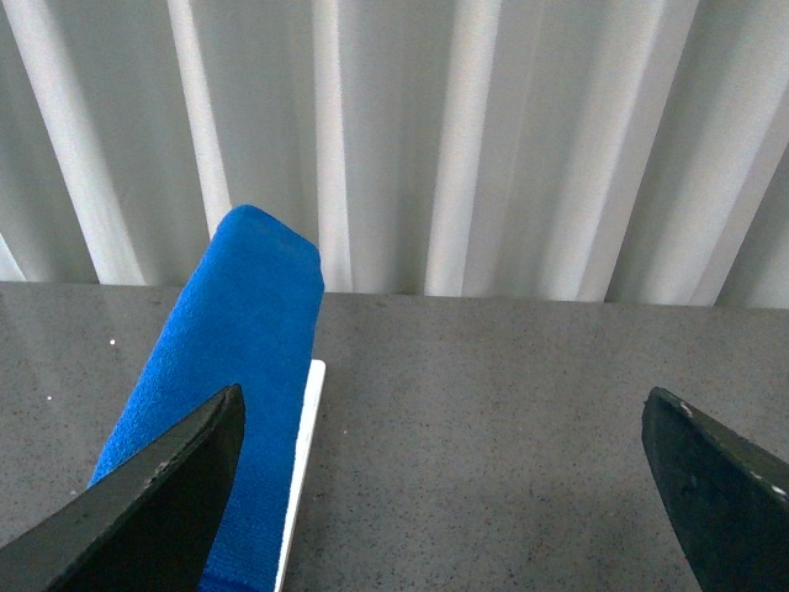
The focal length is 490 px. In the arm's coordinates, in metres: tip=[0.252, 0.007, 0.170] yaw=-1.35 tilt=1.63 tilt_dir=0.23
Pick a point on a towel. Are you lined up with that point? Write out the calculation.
Towel: at (239, 326)
Where the gripper would land, going straight down: below the image
Gap right in the image ≈ -0.110 m
Gap up in the image ≈ 0.209 m
Image right, in the arm's axes = (cos(yaw), sin(yaw)) = (cos(-1.35), sin(-1.35)) = (0.219, -0.976)
Image up, in the arm's axes = (-sin(yaw), cos(yaw)) = (0.976, 0.219)
Move = gap right × image right + gap up × image up = -0.110 × (0.219, -0.976) + 0.209 × (0.976, 0.219) = (0.180, 0.153) m
Target = tip + move = (0.252, 0.007) + (0.180, 0.153) = (0.432, 0.160) m
Length of the move = √(0.180² + 0.153²) = 0.236 m
Lined up (within 0.02 m)? 0.236 ≥ 0.02, so no
